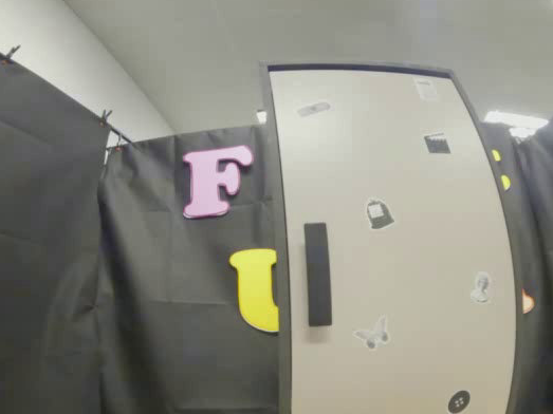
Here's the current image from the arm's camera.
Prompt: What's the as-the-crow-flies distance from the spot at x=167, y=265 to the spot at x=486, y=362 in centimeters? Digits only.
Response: 106.0

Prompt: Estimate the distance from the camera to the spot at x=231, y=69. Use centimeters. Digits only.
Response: 271.2

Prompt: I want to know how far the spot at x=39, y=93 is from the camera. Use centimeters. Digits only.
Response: 94.9

